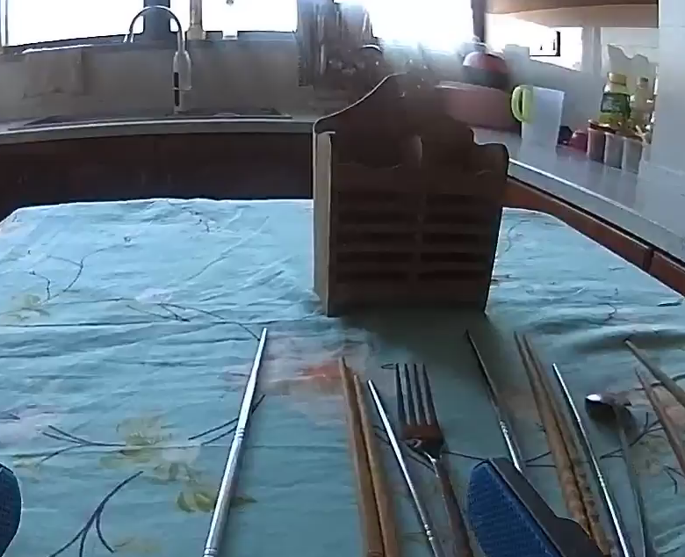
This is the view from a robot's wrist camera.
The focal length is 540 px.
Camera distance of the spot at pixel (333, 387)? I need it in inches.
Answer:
It's roughly 12.6 inches from the lens.
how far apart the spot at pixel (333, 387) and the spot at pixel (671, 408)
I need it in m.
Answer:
It comes to 0.238 metres.
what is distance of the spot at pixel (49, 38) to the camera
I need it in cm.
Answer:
Estimated at 175.2 centimetres.
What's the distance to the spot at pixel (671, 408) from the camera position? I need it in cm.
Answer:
About 31.8 centimetres from the camera.
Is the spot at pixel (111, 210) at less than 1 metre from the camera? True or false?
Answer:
true
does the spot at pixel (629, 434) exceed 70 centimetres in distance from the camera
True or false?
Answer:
false
